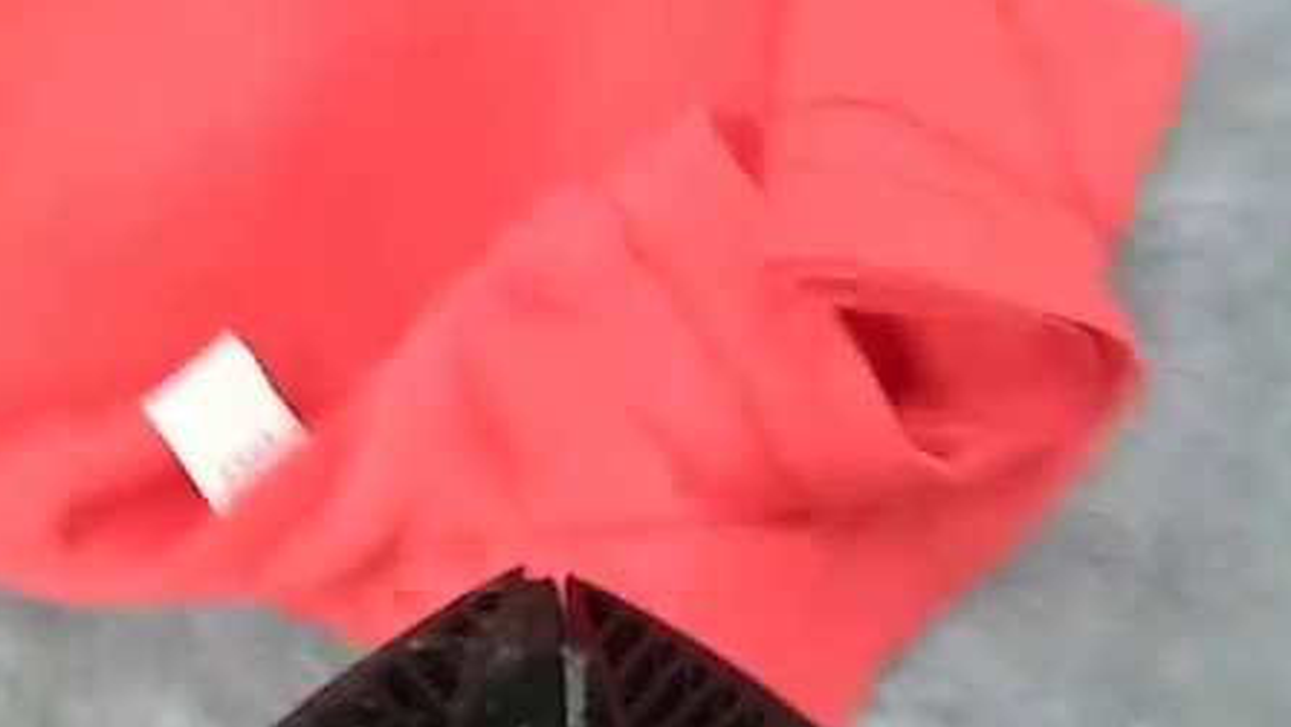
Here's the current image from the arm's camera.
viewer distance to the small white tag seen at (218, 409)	0.18 metres.
